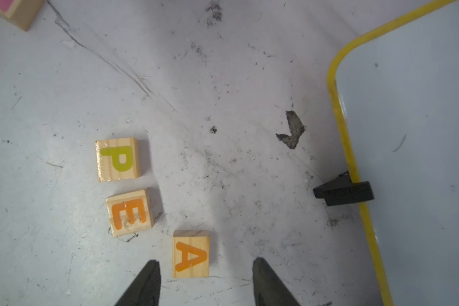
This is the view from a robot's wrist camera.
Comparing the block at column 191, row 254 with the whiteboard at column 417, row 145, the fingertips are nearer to the block.
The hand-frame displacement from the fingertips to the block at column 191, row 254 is 0.4 inches to the left, 1.5 inches down and 1.6 inches forward.
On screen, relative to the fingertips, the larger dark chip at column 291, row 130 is higher.
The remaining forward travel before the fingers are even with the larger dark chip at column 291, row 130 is 4.2 inches.
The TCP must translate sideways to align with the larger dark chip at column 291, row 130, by 3.1 inches to the right.
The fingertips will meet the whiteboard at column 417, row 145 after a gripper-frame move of 5.8 inches to the right, 1.6 inches up and 2.4 inches forward.
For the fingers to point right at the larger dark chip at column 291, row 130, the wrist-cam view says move up.
